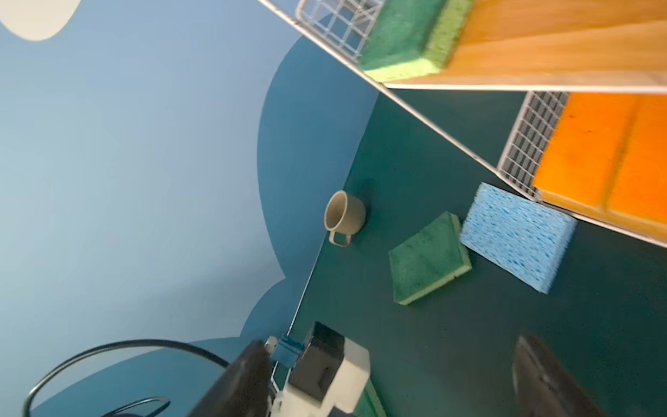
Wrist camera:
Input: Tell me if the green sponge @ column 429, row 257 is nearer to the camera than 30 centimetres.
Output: No
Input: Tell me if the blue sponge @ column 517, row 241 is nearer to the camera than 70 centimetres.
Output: Yes
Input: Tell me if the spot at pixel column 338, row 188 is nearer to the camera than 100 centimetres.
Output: Yes
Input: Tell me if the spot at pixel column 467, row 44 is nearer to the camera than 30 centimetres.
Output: Yes
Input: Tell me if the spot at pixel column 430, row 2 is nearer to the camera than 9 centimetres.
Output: No
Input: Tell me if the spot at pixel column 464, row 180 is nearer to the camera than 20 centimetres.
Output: No
